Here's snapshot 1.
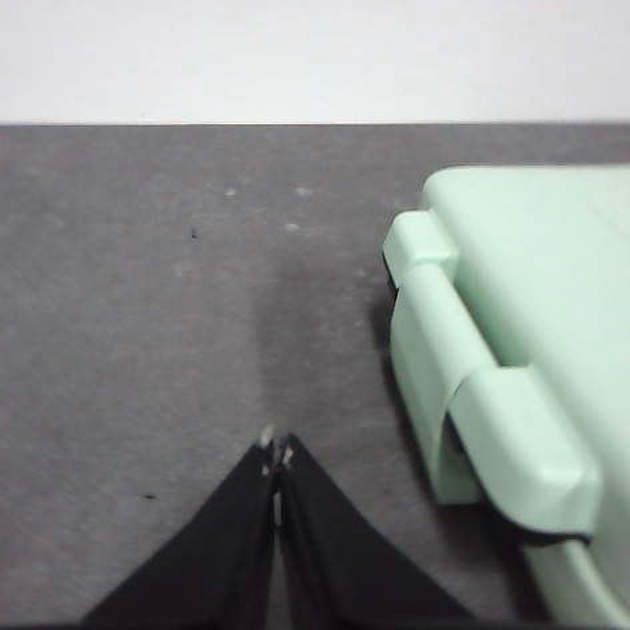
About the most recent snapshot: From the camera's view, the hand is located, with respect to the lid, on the left.
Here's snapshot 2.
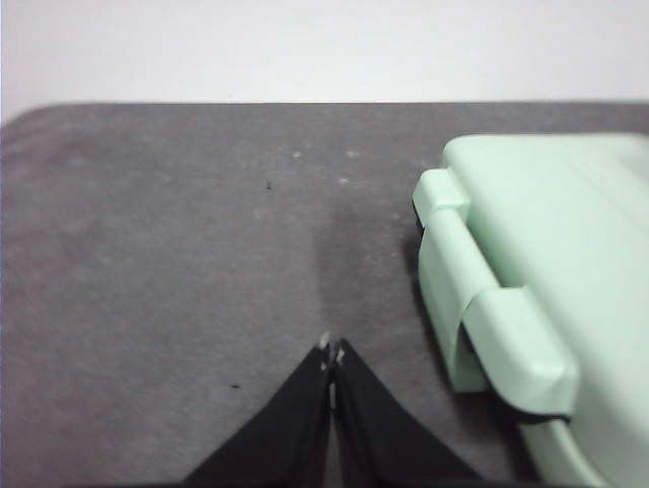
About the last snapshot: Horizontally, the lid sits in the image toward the right.
